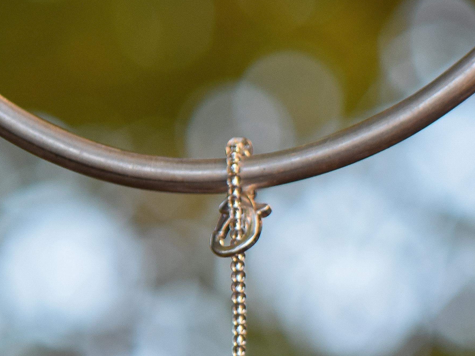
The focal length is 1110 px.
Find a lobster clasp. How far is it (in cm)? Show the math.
Pixel: (249, 227)
Edge pixels: (215, 254), (259, 203)
Size in pixels = sqrt((259 - 215)**2 + (254 - 203)**2) = 67 px
Actual size ~ 1.0 cm
Distance from the camera = focal length * actual size / size in pixels = 1110 * 1.0 / 67 = 16.6 cm
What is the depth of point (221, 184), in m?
0.164
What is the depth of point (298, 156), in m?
0.160
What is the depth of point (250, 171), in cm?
16.3
